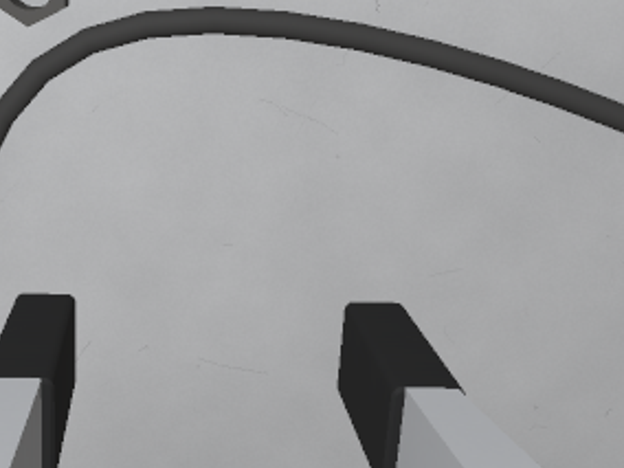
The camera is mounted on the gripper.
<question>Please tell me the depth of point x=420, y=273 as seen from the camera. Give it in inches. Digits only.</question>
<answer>8.3</answer>
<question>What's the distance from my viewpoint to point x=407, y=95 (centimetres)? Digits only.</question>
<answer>19.2</answer>
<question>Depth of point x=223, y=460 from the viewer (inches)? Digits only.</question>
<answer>8.7</answer>
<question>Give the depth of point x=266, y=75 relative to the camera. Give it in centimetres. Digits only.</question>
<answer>18.5</answer>
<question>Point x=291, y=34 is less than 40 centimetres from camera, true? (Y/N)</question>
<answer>Y.</answer>
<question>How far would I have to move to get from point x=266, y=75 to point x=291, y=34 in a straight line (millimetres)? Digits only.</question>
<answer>13</answer>
